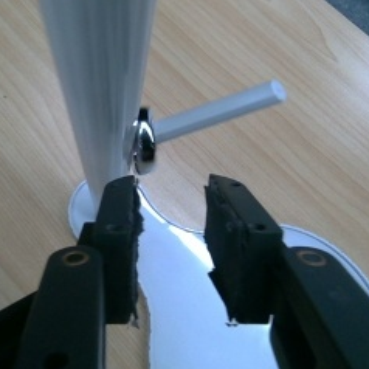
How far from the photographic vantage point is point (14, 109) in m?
0.25

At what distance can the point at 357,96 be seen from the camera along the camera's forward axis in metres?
0.32

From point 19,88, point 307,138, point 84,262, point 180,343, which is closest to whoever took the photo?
point 84,262

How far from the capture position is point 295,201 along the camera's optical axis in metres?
0.28

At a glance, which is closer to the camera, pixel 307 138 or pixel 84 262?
pixel 84 262

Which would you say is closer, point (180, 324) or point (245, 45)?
point (180, 324)

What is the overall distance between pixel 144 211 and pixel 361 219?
17.4 centimetres

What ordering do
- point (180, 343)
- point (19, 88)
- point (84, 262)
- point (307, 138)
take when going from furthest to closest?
point (307, 138) > point (19, 88) > point (180, 343) > point (84, 262)

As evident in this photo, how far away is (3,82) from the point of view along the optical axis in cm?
25.8

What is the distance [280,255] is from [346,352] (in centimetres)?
2.7

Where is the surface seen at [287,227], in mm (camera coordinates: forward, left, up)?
(257, -74, -31)

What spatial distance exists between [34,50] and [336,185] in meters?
0.27

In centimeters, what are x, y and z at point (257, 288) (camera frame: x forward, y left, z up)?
(8.0, -1.7, -2.4)

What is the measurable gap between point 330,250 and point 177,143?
139 millimetres

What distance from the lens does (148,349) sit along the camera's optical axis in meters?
0.23

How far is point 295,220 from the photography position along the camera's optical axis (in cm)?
27.3

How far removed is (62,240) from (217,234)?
0.564 feet

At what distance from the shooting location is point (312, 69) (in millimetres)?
315

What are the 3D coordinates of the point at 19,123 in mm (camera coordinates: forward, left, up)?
(252, 130, 49)

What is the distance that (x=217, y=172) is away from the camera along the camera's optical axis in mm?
272

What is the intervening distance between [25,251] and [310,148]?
240mm

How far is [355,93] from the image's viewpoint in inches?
12.46
